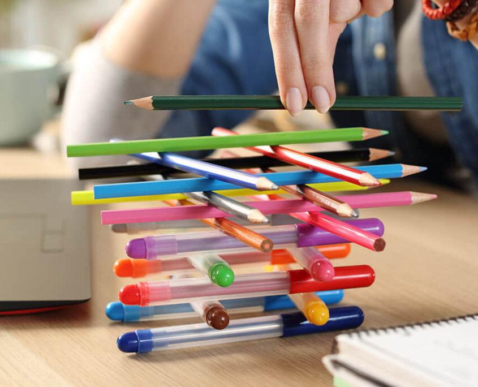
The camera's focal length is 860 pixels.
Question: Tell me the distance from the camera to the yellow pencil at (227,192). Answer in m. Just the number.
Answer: 0.464

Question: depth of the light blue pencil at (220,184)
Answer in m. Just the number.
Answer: 0.446

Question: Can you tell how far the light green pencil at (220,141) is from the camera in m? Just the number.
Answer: 0.454

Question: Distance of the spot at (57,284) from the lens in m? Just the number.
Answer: 0.505

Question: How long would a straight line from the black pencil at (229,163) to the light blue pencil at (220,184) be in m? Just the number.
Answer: 0.034

